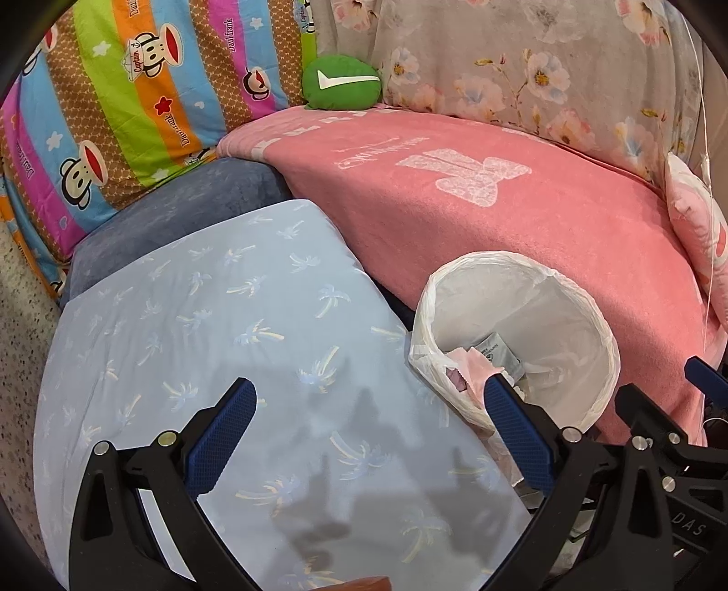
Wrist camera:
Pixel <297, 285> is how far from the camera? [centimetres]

~34.8 centimetres

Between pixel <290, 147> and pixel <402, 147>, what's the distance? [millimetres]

~294 millimetres

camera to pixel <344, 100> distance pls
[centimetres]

~98.2 centimetres

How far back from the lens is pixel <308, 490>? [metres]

~0.184 metres

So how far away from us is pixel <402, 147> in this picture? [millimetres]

~592 millimetres

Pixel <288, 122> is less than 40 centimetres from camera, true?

nope

